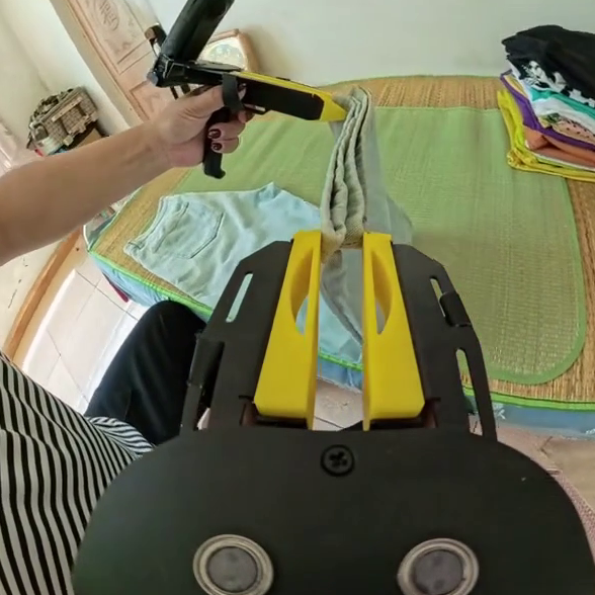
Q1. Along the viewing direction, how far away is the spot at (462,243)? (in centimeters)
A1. 47.2 centimeters.

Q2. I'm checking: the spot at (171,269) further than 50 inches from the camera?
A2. No.

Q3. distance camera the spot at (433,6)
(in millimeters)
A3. 514 millimeters.

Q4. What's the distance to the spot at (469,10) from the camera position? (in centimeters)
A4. 46.9 centimeters.

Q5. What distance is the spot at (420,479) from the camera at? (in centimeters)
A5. 4.6 centimeters.

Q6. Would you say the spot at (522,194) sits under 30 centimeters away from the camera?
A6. No.

